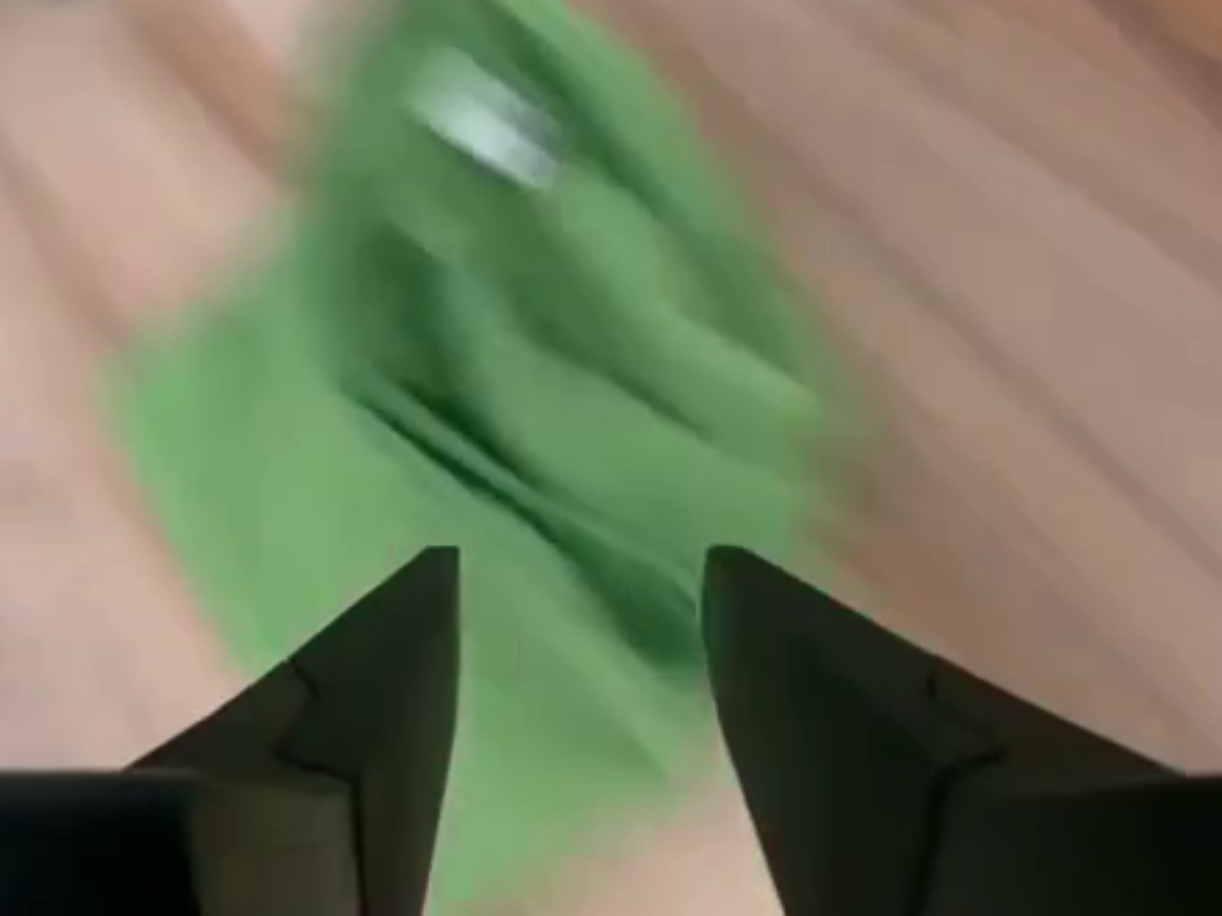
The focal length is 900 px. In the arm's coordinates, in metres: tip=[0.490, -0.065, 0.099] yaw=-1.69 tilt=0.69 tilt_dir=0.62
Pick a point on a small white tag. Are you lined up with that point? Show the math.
Small white tag: at (482, 118)
Where the gripper would land if lowered vertically: (784, 565)
Error right in the picture ≈ -0.070 m
Error up in the picture ≈ 0.114 m
Picture right, in the arm's axes = (cos(yaw), sin(yaw)) = (cos(-1.69), sin(-1.69)) = (-0.119, -0.993)
Picture up, in the arm's axes = (-sin(yaw), cos(yaw)) = (0.993, -0.119)
Move = error right · picture right + error up · picture up = -0.070 · (-0.119, -0.993) + 0.114 · (0.993, -0.119) = (0.122, 0.056) m
Target = tip + move = (0.490, -0.065) + (0.122, 0.056) = (0.612, -0.009) m
Length of the move = √(0.122² + 0.056²) = 0.134 m
Lined up (within 0.02 m)? 0.134 ≥ 0.02, so no
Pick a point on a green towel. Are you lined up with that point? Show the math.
Green towel: at (496, 377)
Where the gripper would land if lowered vertically: (784, 565)
Error right in the picture ≈ -0.068 m
Error up in the picture ≈ 0.046 m
Picture right, in the arm's axes = (cos(yaw), sin(yaw)) = (cos(-1.69), sin(-1.69)) = (-0.119, -0.993)
Picture up, in the arm's axes = (-sin(yaw), cos(yaw)) = (0.993, -0.119)
Move = error right · picture right + error up · picture up = -0.068 · (-0.119, -0.993) + 0.046 · (0.993, -0.119) = (0.054, 0.062) m
Target = tip + move = (0.490, -0.065) + (0.054, 0.062) = (0.544, -0.003) m
Length of the move = √(0.054² + 0.062²) = 0.082 m
Lined up (within 0.02 m)? 0.082 ≥ 0.02, so no
